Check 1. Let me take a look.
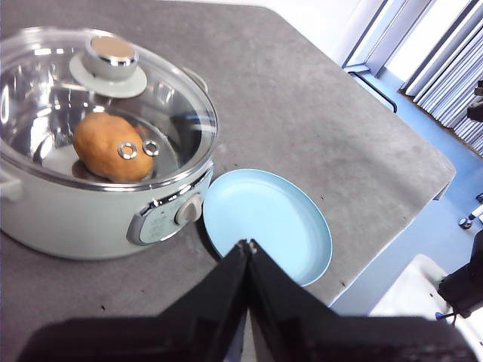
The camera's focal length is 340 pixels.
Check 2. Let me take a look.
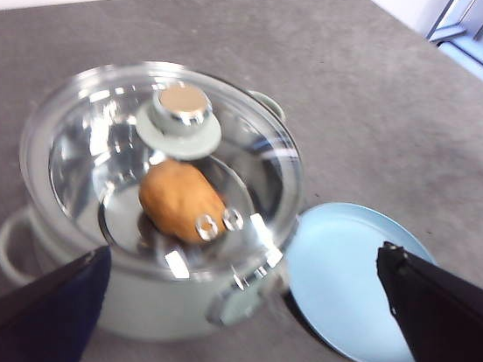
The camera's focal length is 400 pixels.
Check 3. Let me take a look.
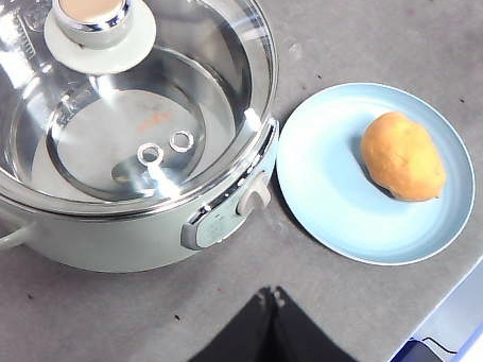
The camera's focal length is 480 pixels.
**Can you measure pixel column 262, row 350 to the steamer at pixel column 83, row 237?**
It comes to 25.7 centimetres.

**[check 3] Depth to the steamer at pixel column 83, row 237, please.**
Depth: 33.6 centimetres.

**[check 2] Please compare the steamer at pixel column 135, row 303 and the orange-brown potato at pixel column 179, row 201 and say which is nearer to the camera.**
That's the steamer.

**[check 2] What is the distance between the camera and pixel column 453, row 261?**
The camera is 52.9 centimetres from pixel column 453, row 261.

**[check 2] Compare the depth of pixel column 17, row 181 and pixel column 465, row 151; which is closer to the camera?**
It's pixel column 17, row 181.

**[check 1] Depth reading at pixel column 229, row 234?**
46.5 centimetres from the camera.

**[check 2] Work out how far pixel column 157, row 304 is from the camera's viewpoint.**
30.9 centimetres, roughly.

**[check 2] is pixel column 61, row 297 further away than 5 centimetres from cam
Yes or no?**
Yes

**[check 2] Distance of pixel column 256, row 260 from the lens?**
31.8 centimetres, roughly.

